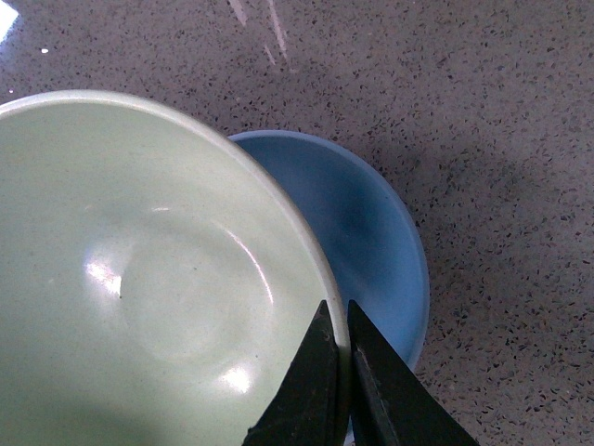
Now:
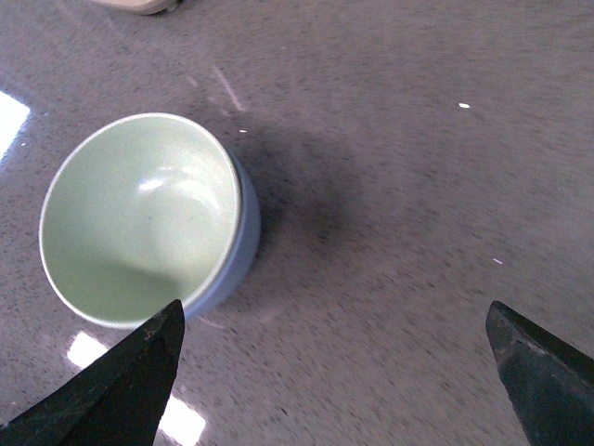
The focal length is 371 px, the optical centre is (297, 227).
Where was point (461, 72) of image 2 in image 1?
out of view
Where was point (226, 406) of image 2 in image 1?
out of view
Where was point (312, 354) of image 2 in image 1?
out of view
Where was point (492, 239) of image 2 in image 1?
out of view
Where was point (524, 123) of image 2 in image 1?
out of view
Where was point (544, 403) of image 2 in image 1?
on the gripper
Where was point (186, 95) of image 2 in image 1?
[239, 53]
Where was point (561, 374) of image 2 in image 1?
on the gripper
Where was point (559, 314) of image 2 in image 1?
out of view
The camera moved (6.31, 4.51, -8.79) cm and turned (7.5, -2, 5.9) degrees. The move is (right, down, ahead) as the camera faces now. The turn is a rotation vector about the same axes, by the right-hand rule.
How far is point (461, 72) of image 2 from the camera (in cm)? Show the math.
In image 1: out of view, so can't triangulate
Depth ≈ 26.4 cm
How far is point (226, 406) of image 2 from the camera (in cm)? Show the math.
In image 1: out of view, so can't triangulate
Depth ≈ 25.3 cm
